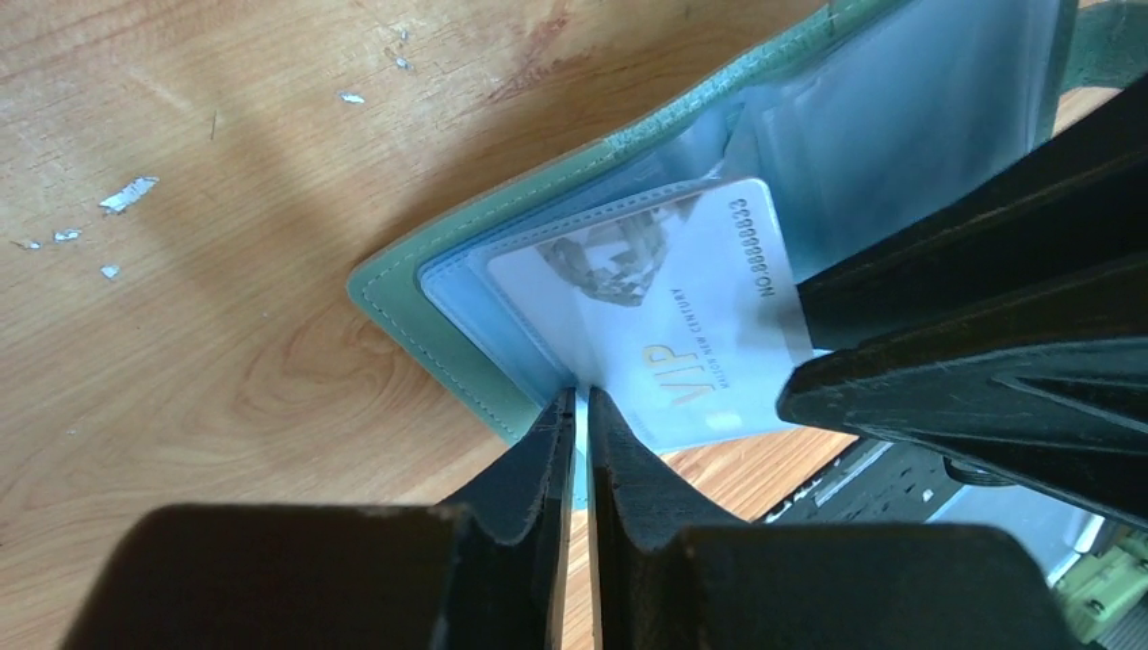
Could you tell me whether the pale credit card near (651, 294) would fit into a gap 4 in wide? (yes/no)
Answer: yes
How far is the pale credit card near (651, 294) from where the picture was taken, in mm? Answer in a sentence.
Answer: The pale credit card near (651, 294) has a depth from the camera of 126 mm.
